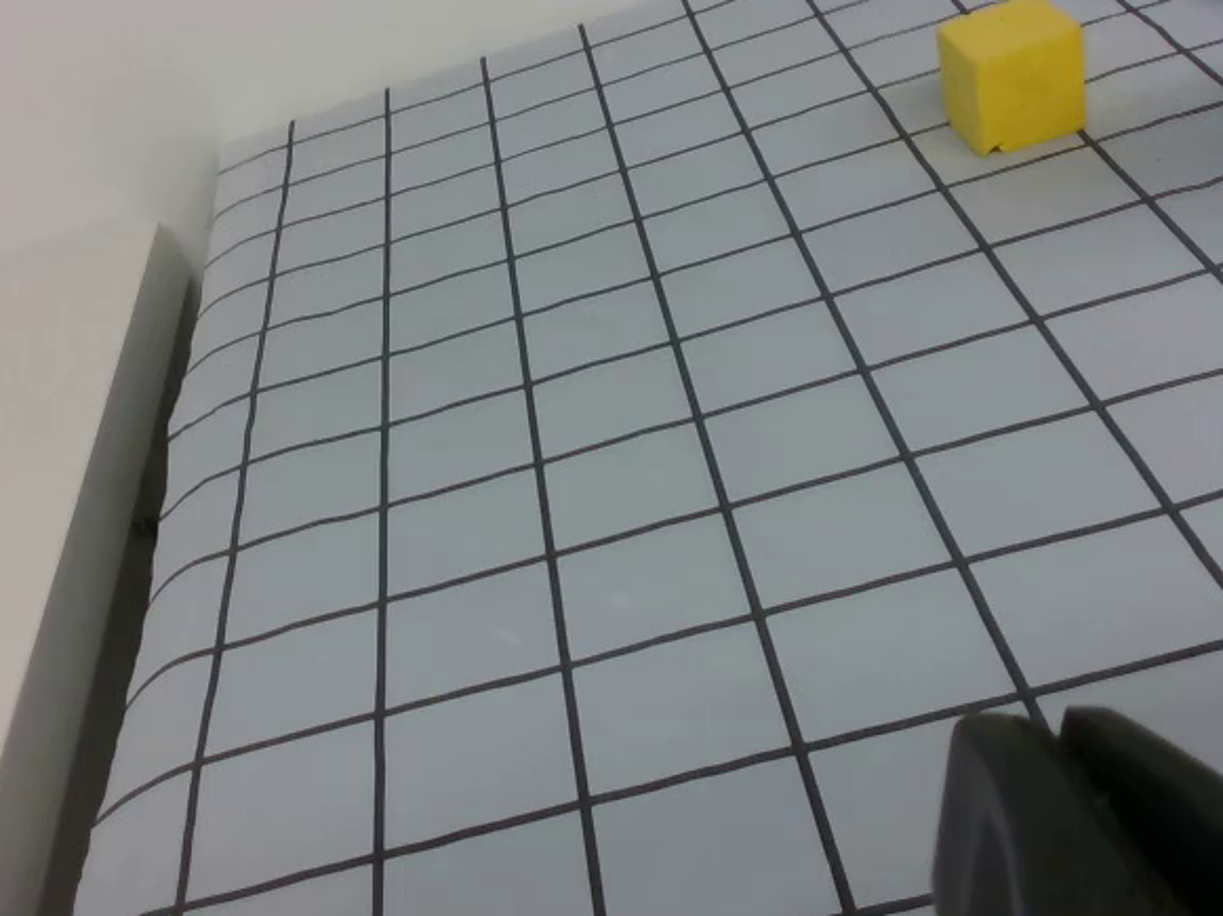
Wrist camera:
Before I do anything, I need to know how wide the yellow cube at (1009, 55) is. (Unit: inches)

1.9 in

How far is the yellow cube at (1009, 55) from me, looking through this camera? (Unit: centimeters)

43.1 cm

